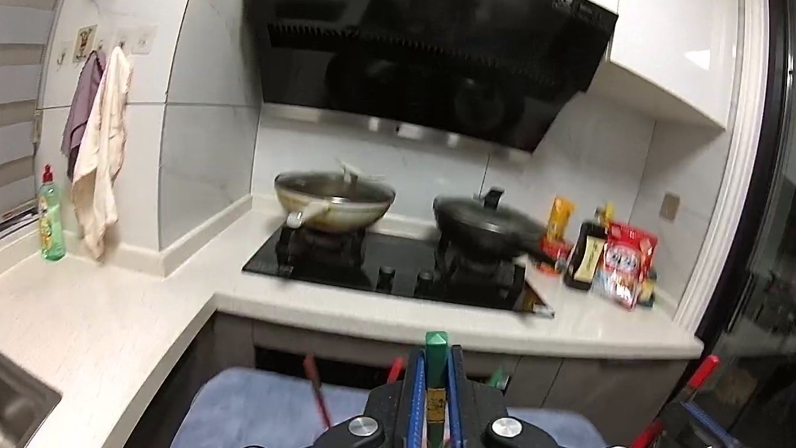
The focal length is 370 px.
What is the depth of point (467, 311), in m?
0.817
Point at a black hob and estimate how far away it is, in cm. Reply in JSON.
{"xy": [479, 283], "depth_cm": 97.3}
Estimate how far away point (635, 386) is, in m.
0.909
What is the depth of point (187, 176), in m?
0.667
